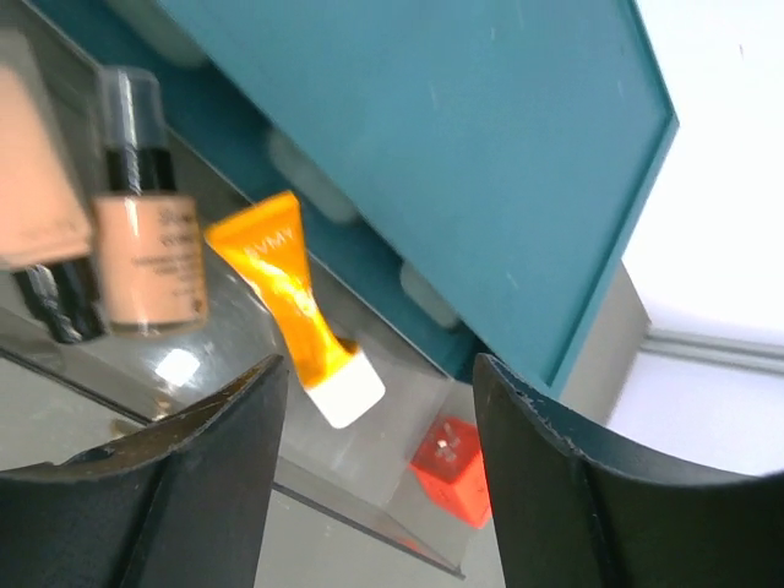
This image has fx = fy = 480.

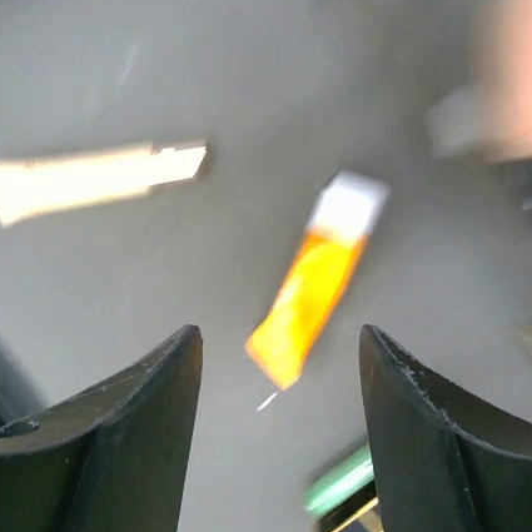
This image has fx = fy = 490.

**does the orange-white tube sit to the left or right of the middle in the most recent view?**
right

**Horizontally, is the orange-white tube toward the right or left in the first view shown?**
left

